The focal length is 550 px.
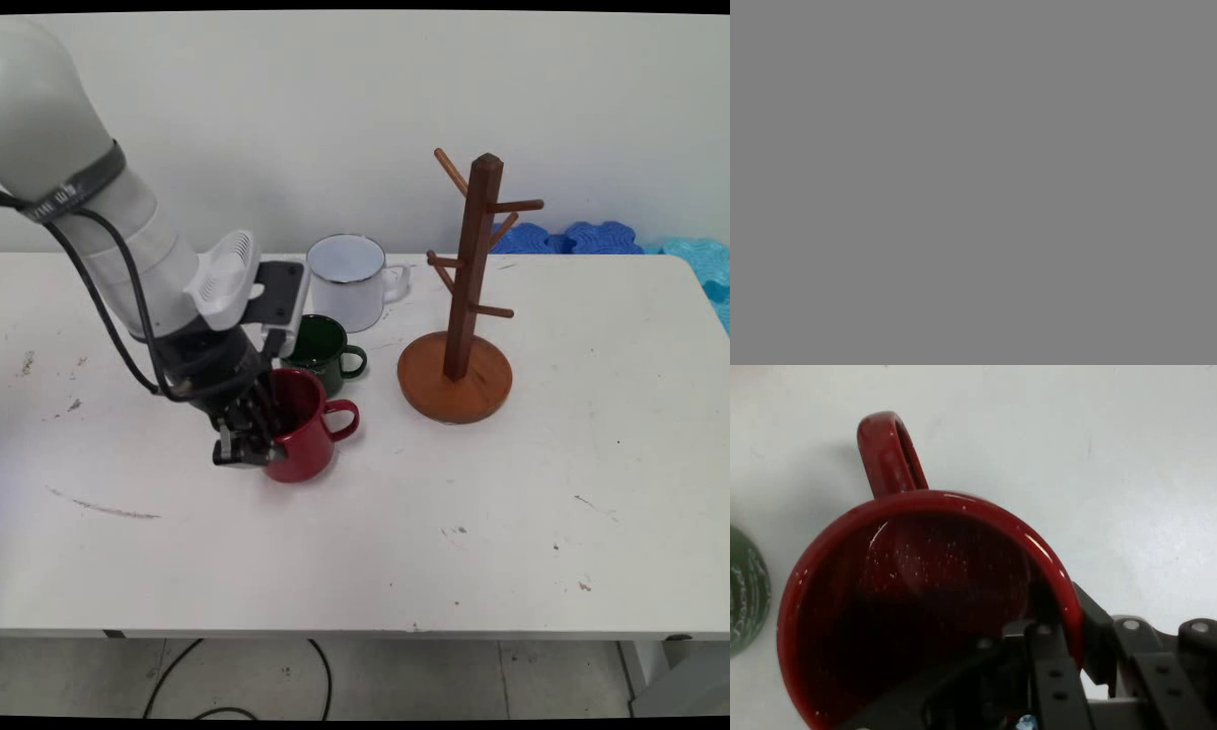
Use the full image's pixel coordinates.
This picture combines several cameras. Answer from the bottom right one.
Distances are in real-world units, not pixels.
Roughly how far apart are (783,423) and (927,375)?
8.0 centimetres

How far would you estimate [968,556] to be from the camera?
0.226 m

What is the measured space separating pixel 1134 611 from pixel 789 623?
7.32 inches

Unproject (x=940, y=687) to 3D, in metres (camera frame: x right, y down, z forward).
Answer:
(-0.008, 0.032, 0.126)

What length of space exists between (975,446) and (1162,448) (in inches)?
3.84

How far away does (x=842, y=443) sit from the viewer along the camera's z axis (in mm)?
290

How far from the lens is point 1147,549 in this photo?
0.291 meters

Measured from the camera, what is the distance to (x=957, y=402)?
0.289 m

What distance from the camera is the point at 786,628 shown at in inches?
6.86

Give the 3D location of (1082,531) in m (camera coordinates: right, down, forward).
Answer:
(0.057, -0.008, 0.291)

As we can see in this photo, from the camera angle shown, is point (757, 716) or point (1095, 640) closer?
point (1095, 640)

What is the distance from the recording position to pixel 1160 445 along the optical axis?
0.289 m

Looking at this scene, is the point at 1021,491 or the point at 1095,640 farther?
the point at 1021,491

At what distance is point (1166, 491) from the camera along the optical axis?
0.951ft

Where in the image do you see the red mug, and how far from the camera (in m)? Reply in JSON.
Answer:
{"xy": [924, 603], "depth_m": 0.230}

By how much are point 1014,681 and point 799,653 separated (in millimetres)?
76

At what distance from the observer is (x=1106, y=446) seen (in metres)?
0.289

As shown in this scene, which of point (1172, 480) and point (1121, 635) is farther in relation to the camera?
point (1172, 480)
